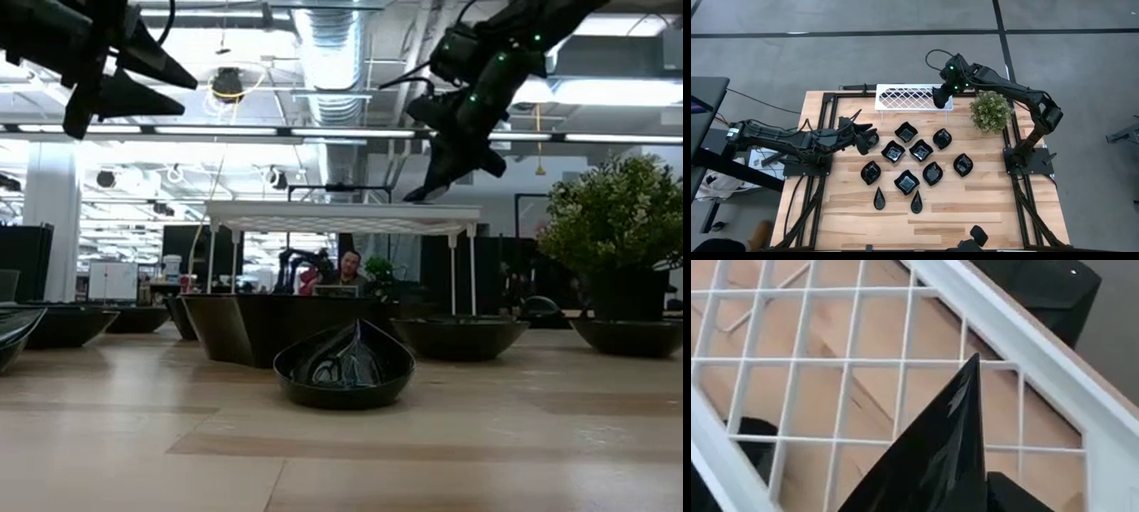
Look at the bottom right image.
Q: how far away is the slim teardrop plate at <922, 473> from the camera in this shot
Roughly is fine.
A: That's 117 mm.
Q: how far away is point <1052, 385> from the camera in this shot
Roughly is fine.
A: Approximately 155 mm.
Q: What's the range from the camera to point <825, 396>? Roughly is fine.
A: It's roughly 340 mm from the lens.
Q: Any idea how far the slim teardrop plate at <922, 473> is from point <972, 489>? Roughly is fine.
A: Estimated: 30 mm.
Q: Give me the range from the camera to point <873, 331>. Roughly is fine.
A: Depth: 353 mm.
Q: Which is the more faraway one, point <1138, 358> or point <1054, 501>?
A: Point <1138, 358> is more distant.
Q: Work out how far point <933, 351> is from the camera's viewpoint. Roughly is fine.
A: About 336 mm from the camera.
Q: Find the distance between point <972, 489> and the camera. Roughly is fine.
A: About 90 mm.
